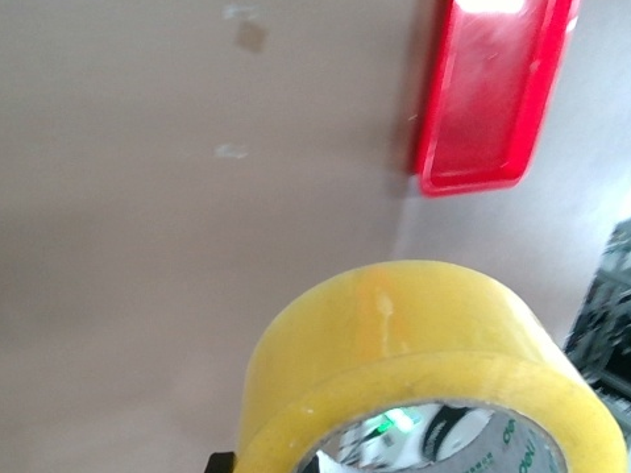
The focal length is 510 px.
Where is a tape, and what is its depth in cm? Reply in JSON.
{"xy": [385, 336], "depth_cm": 12.2}
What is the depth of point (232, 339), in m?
0.67
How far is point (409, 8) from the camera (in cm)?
60.6
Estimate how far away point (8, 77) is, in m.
0.40
